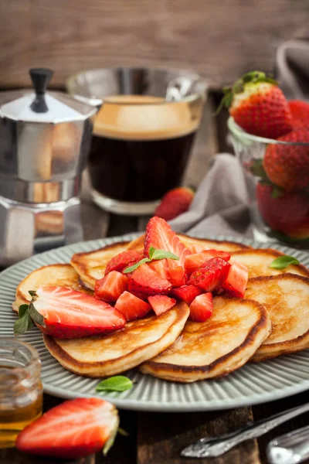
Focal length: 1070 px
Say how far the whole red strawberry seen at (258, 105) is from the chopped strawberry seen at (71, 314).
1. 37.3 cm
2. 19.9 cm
2. 19.9 cm
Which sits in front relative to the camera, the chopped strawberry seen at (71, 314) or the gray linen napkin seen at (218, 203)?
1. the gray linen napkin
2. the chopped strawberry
2. the chopped strawberry
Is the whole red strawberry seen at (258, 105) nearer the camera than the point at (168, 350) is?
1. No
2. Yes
1. No
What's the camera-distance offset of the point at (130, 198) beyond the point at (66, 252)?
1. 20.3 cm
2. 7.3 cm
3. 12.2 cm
3. 12.2 cm
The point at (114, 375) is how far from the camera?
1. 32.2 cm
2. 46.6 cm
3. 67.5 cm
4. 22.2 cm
2. 46.6 cm
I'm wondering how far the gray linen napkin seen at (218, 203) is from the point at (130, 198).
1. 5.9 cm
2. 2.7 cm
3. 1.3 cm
1. 5.9 cm
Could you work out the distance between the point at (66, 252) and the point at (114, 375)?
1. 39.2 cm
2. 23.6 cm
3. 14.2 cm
3. 14.2 cm
